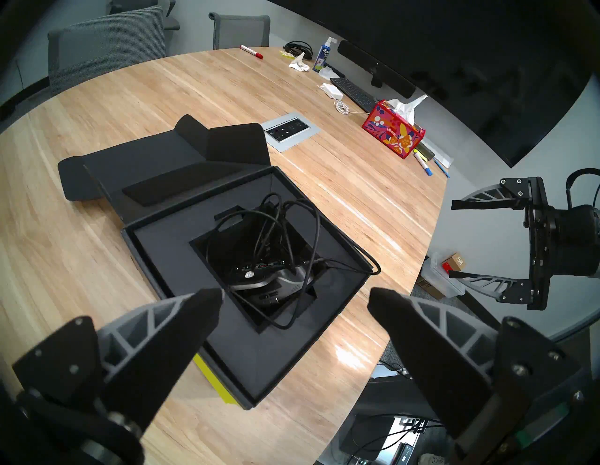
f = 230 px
Of the spray bottle @ (323,55) and the spot at pixel (401,212), which is a longer way from the camera? the spray bottle @ (323,55)
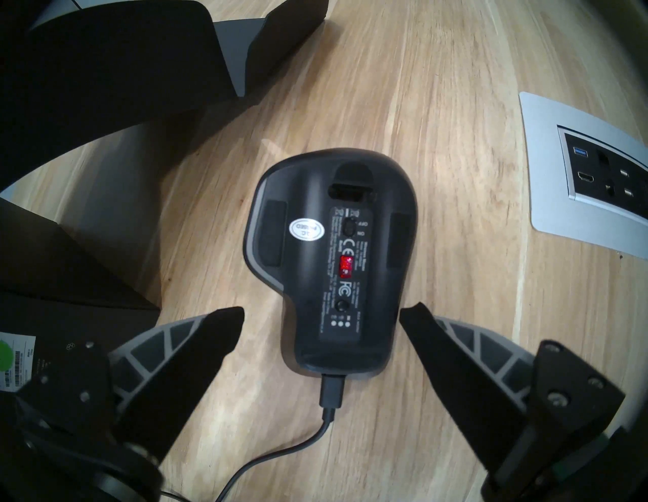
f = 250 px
Of the mouse @ (332,259) and the spot at pixel (468,316), which is a longer way from the camera? the spot at pixel (468,316)
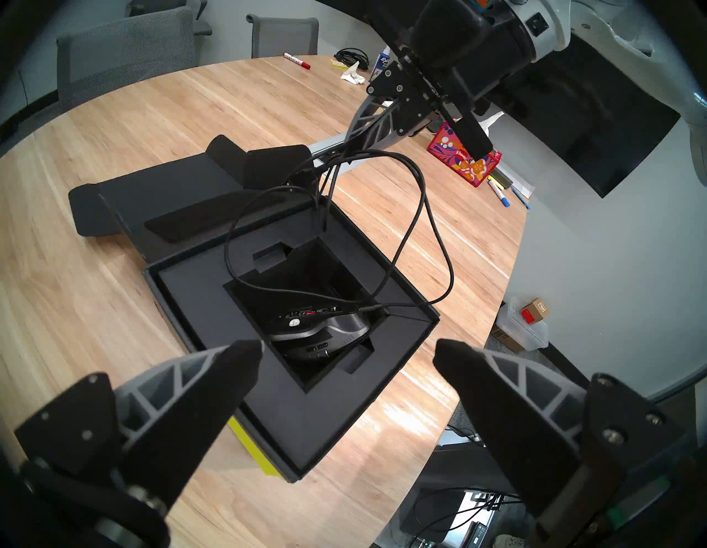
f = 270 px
Of the mouse @ (321,332) and the spot at pixel (583,87), which is a longer way from the camera? the spot at pixel (583,87)
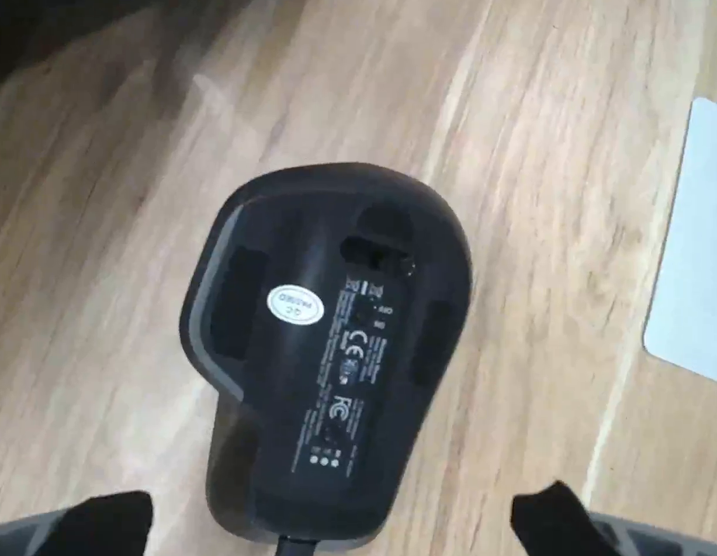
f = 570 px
Of the spot at pixel (65,175) and the mouse @ (319,351), which is a longer way from the camera? the spot at pixel (65,175)
